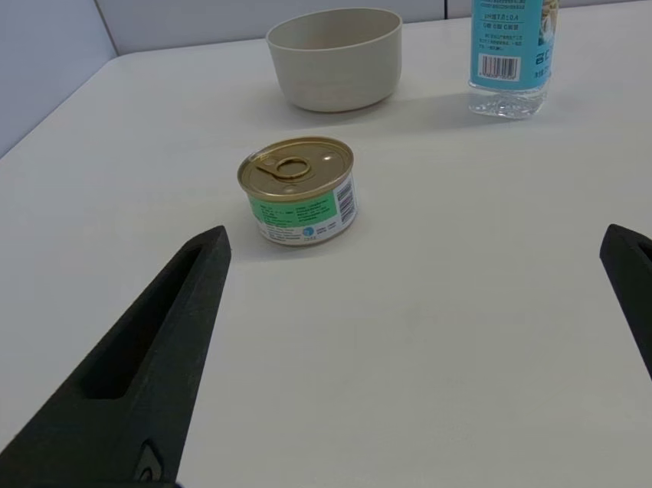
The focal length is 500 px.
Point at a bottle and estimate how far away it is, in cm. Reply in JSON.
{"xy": [516, 5], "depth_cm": 33.1}
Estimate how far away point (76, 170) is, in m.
0.392
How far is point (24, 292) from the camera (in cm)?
28.4
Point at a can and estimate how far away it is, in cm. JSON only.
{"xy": [294, 175], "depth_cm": 28.5}
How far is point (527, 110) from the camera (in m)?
0.387
